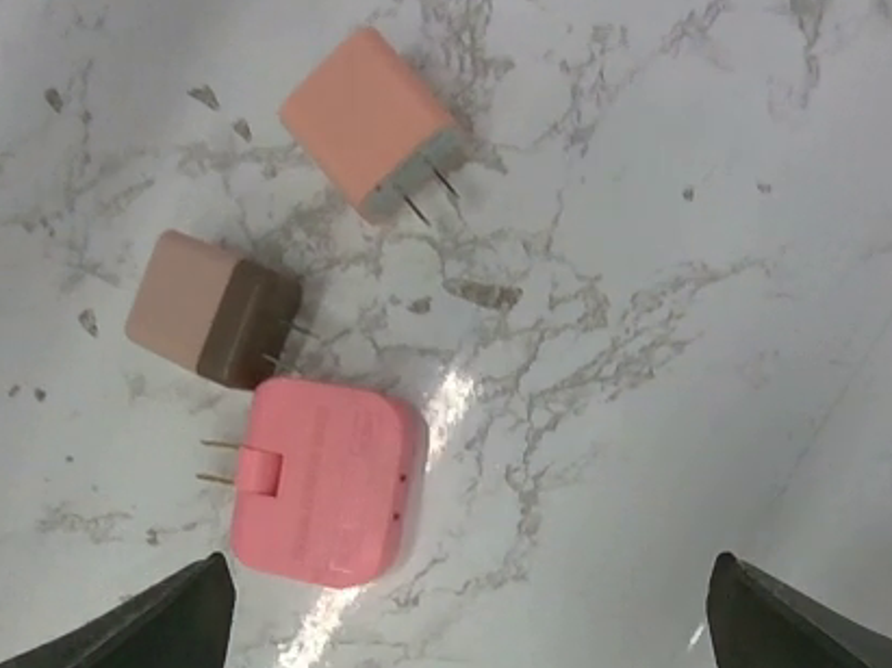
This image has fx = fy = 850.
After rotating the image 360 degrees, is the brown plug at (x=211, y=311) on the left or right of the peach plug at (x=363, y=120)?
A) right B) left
B
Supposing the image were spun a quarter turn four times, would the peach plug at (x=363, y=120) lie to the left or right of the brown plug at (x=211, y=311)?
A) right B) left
A
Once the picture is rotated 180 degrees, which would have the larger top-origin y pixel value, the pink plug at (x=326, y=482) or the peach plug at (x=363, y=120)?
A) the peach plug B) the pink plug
A
